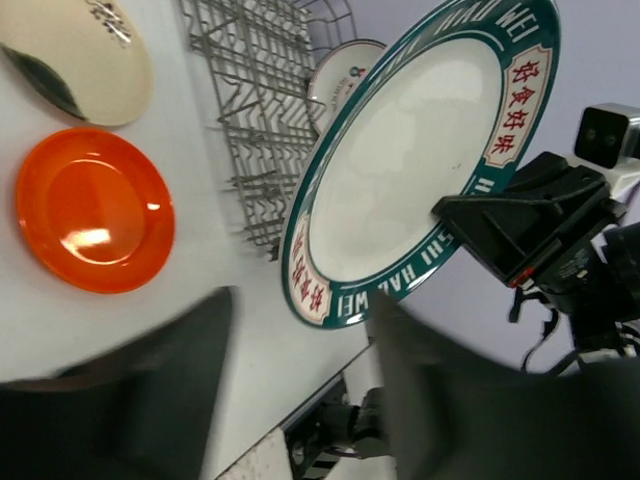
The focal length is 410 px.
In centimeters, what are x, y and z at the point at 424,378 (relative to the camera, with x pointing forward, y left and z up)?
(8.4, -2.2, -2.9)

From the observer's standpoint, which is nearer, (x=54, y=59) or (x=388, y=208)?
(x=388, y=208)

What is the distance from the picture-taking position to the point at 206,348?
4.75 inches

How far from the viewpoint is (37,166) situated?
32.3cm

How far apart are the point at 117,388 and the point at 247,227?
19.34 inches

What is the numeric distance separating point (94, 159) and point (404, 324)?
367 mm

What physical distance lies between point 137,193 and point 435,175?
298 mm

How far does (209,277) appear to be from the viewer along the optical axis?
482 millimetres

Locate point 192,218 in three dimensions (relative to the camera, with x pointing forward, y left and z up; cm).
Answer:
(47.5, 14.9, 2.5)

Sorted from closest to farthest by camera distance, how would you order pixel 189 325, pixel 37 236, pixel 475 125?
pixel 189 325, pixel 475 125, pixel 37 236

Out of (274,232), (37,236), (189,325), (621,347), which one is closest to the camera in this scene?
(189,325)

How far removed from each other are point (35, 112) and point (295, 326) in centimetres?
42.4

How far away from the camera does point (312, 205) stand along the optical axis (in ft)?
0.616

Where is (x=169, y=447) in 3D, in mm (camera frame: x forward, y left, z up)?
(92, 35, -48)

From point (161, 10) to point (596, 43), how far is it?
69.1 cm

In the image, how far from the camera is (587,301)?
344mm

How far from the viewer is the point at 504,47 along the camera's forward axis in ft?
0.679

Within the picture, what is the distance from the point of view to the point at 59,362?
0.321m

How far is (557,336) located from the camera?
71.4 cm

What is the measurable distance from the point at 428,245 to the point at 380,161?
0.090m

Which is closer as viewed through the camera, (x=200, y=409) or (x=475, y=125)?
(x=200, y=409)

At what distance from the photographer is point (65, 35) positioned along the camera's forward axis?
37.1 centimetres

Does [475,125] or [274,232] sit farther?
[274,232]
